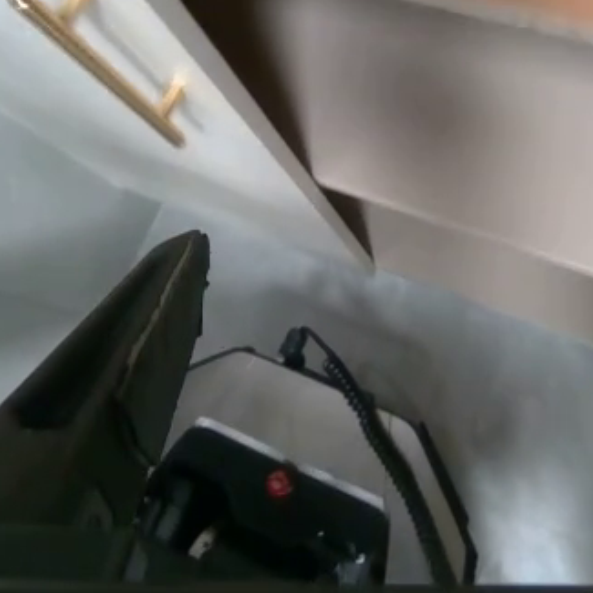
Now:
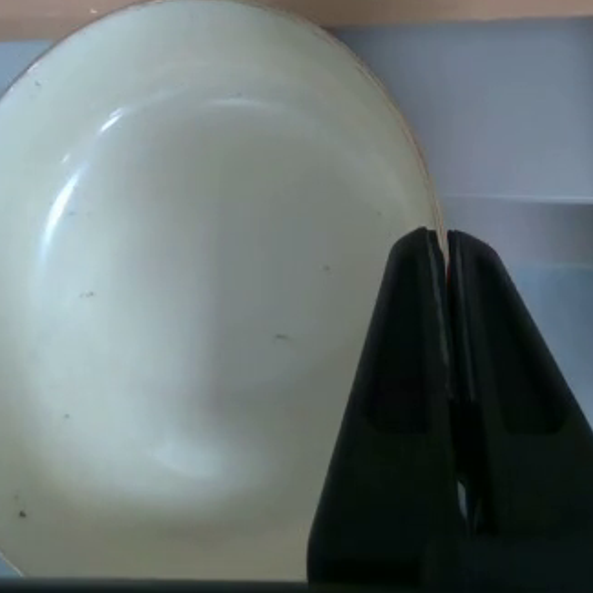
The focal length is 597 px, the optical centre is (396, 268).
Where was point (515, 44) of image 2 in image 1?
[585, 90]
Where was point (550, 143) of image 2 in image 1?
[592, 203]
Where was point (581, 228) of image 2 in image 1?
out of view
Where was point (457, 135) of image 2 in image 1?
[496, 166]
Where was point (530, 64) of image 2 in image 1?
out of view
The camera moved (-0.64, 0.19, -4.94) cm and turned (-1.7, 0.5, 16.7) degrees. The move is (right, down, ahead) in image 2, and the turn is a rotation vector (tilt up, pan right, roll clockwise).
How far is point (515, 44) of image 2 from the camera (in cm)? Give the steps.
In image 1: (585, 90)
Lens distortion: small
With the camera's turn undone = (585, 90) rotated by (1.7, -0.5, -16.7) degrees = (519, 25)
Parallax in y = 25 - 44 = -19 px
Pixels from centre = 25 - 268 = -243 px
Depth = (focal length × move down - pixels from centre × move ahead) / parallax = (597 × 0.19 - (-243) × (-4.94)) / (-19) = (113.43 - 1200.42) / (-19) = -1086.99 / (-19) = 57.2 cm
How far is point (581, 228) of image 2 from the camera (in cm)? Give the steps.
In image 1: out of view, so can't triangulate
Depth ≈ 76.9 cm
